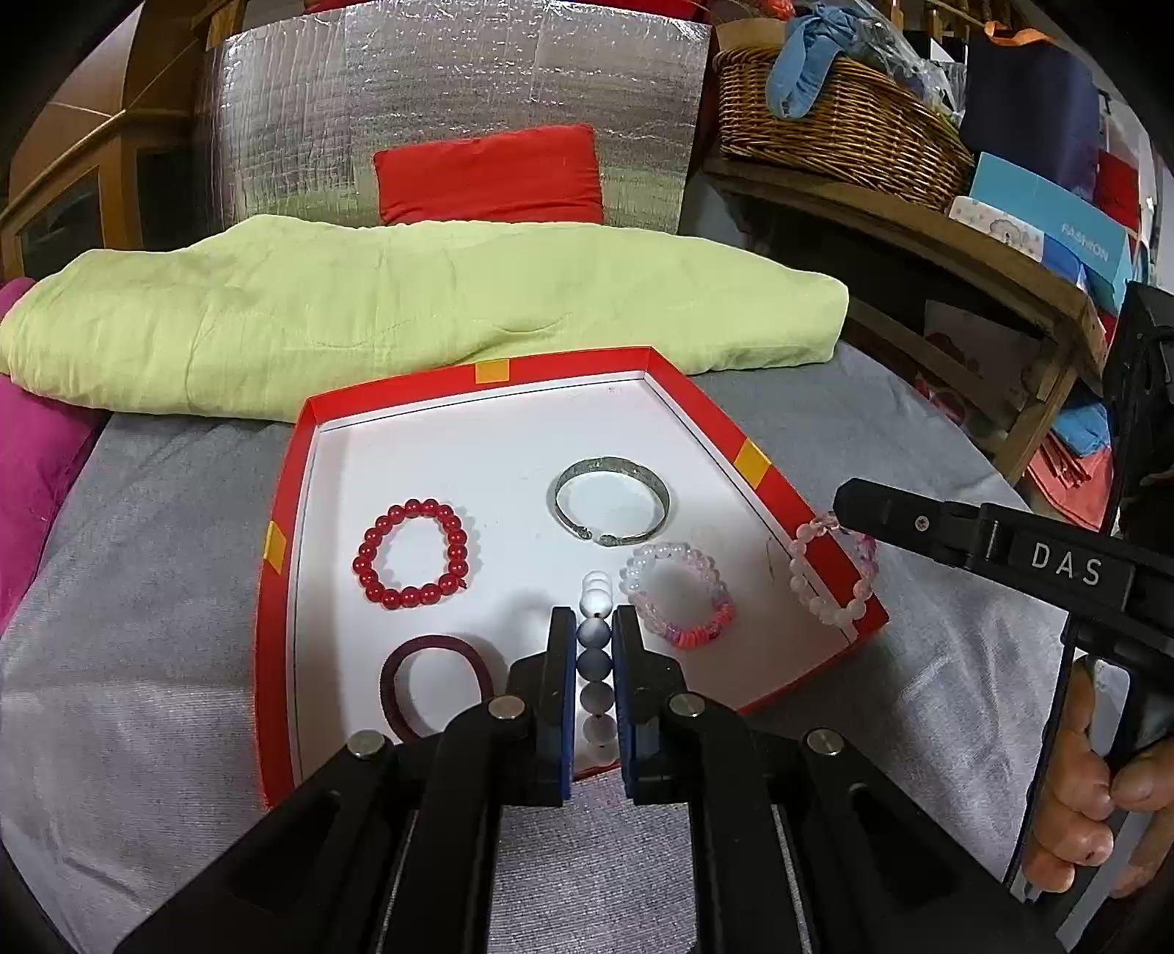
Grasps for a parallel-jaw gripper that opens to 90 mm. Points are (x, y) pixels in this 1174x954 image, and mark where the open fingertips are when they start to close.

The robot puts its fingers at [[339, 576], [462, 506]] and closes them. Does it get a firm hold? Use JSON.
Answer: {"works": true}

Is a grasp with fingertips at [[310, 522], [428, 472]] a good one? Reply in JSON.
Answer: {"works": false, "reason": "misses"}

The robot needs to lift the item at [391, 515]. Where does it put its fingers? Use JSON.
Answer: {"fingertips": [[335, 579], [486, 532]]}

